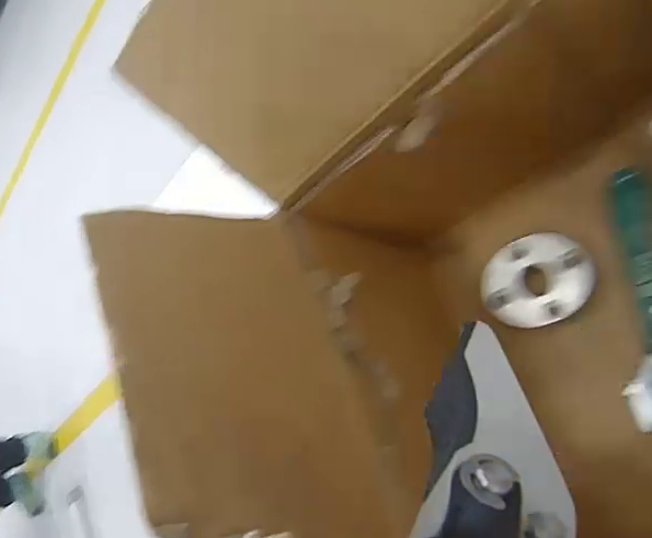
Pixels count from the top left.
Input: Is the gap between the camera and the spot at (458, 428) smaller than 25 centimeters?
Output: Yes
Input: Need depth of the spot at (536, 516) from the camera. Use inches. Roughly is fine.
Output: Roughly 4 inches
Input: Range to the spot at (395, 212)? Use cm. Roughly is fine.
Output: Roughly 37 centimeters
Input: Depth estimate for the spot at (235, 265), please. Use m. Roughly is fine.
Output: Roughly 0.27 meters
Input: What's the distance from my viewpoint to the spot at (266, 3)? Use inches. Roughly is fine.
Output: Roughly 10 inches
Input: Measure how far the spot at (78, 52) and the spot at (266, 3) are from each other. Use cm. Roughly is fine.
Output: Roughly 230 centimeters
